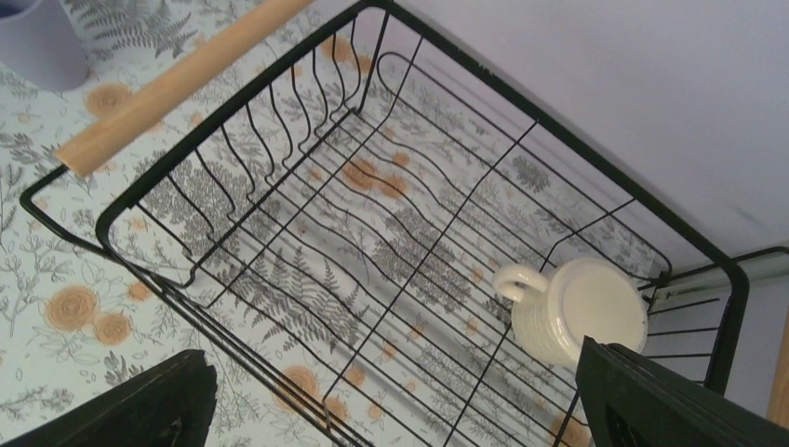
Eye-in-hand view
<question>If this photo were rotated 360 degrees, which side would the cream mug be on, right or left?</question>
<answer>Right.</answer>
<question>Measuring x from the photo's centre, increasing to the right, is the cream mug's horizontal error negative or positive?</question>
<answer>Positive.</answer>
